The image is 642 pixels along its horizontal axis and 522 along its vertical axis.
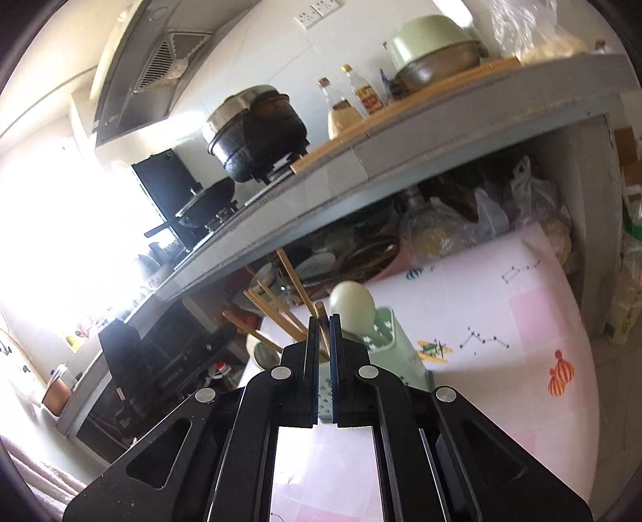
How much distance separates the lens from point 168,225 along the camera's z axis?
2.446ft

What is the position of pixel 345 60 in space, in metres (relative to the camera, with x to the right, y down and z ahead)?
(0.061, -0.722, 0.655)

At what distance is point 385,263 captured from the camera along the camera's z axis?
714 mm

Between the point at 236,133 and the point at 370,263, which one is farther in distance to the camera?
the point at 370,263

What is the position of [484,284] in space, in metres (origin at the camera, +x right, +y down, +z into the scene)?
(0.261, 0.034, 0.351)

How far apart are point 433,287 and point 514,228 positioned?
0.247 m

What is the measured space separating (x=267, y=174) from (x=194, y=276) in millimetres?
399

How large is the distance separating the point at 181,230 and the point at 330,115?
0.952 m

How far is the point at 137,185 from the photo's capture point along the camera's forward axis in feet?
3.179

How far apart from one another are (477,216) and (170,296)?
1144 mm

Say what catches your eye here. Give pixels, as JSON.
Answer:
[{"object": "holder", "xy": [385, 341]}, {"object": "wooden chopstick", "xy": [321, 311]}]

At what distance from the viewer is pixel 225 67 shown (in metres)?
0.771

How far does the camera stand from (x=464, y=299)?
35.9cm

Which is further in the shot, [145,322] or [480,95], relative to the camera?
[145,322]

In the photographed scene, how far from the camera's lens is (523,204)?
1.371 ft

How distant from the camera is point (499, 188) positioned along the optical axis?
0.560 meters

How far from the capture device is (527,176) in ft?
1.270

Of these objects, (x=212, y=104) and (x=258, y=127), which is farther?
(x=212, y=104)
